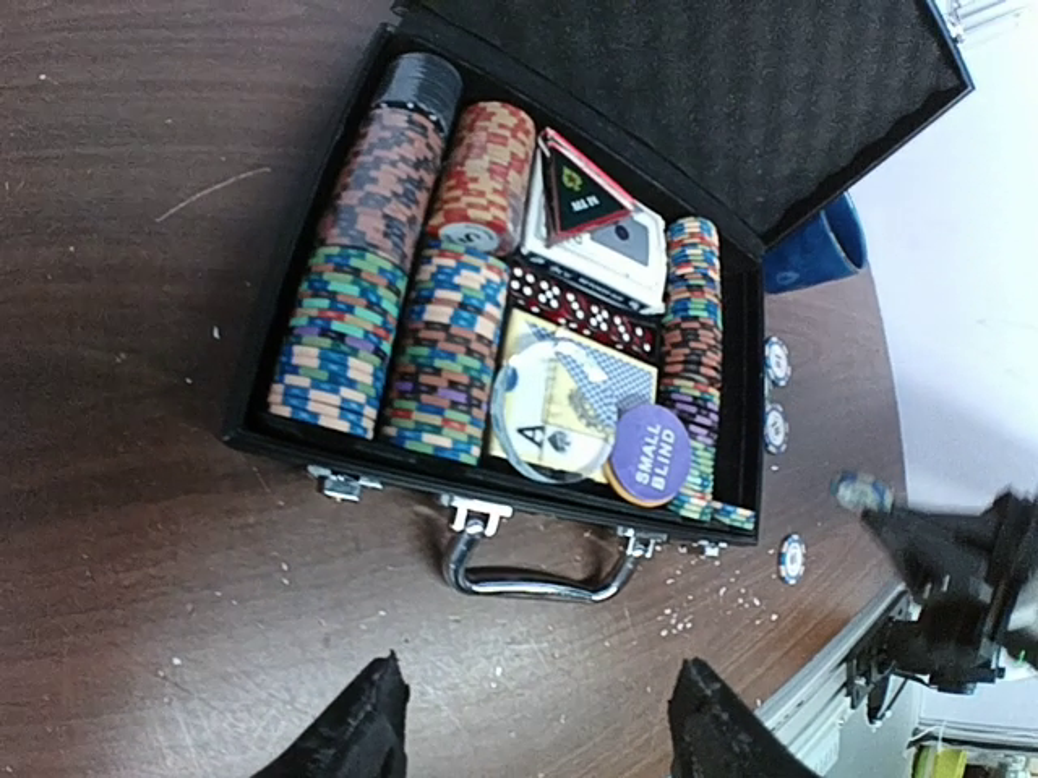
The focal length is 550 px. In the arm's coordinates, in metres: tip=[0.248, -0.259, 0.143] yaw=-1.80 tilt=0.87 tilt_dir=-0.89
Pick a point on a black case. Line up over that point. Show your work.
Black case: at (737, 114)
Where the gripper would land: (340, 595)
Error right in the picture ≈ 0.173 m
Error up in the picture ≈ 0.263 m
Picture right, in the arm's axes = (cos(yaw), sin(yaw)) = (cos(-1.80), sin(-1.80)) = (-0.227, -0.974)
Picture up, in the arm's axes = (-sin(yaw), cos(yaw)) = (0.974, -0.227)
Move = error right × picture right + error up × picture up = 0.173 × (-0.227, -0.974) + 0.263 × (0.974, -0.227) = (0.217, -0.228) m
Goal = tip + move = (0.248, -0.259) + (0.217, -0.228) = (0.465, -0.487) m
Length of the move = √(0.217² + (-0.228)²) = 0.315 m
Lined up to begin with (within 0.02 m)? 0.315 ≥ 0.02, so no
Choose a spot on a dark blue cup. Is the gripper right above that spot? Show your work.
Dark blue cup: at (827, 250)
Where the gripper would land: (340, 595)
Error right in the picture ≈ 0.290 m
Error up in the picture ≈ 0.217 m
Picture right, in the arm's axes = (cos(yaw), sin(yaw)) = (cos(-1.80), sin(-1.80)) = (-0.227, -0.974)
Picture up, in the arm's axes = (-sin(yaw), cos(yaw)) = (0.974, -0.227)
Move = error right × picture right + error up × picture up = 0.290 × (-0.227, -0.974) + 0.217 × (0.974, -0.227) = (0.146, -0.332) m
Goal = tip + move = (0.248, -0.259) + (0.146, -0.332) = (0.394, -0.591) m
Length of the move = √(0.146² + (-0.332)²) = 0.363 m
Lined up (within 0.02 m)? 0.363 ≥ 0.02, so no
